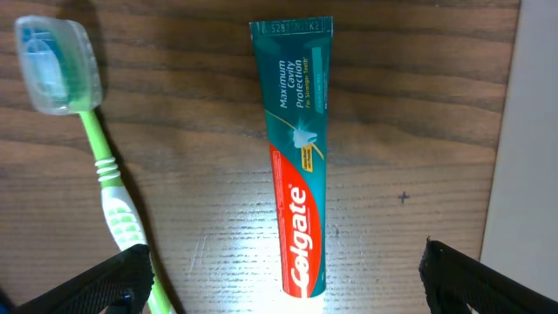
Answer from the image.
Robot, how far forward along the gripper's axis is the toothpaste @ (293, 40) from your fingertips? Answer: ~5.2cm
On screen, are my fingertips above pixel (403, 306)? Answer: yes
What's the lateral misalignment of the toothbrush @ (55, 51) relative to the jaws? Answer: 8.1cm left
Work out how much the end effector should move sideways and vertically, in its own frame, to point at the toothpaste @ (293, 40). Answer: 0.6cm right and 6.4cm up
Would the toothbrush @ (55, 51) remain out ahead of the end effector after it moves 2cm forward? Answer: yes
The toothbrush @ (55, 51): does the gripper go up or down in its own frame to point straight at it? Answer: up
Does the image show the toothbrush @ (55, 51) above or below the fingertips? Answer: above
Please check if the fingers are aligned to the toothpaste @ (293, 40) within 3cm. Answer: no
